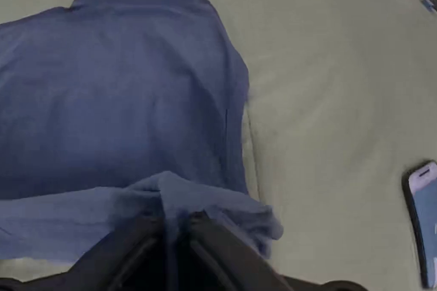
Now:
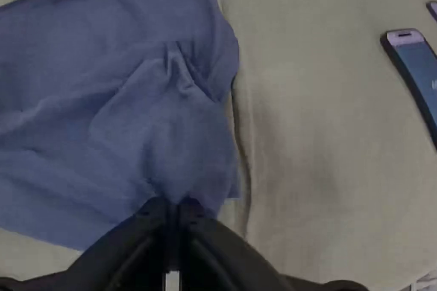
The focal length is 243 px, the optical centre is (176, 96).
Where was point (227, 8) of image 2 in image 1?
[263, 156]
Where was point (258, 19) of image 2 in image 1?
[295, 174]
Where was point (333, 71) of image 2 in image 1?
[357, 234]
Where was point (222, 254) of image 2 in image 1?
on the gripper
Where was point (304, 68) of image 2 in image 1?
[333, 235]
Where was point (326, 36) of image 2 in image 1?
[357, 190]
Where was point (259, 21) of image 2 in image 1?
[296, 177]
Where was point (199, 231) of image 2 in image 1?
on the gripper
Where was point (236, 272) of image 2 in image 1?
on the gripper
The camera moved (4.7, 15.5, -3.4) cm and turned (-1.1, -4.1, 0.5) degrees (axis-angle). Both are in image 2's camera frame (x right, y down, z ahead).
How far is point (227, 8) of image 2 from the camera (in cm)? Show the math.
In image 1: (263, 156)
Lens distortion: too large to triangulate
Estimated depth ~ 25.9 cm
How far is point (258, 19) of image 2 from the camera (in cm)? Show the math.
In image 1: (295, 174)
Lens distortion: too large to triangulate
Estimated depth ~ 24.3 cm
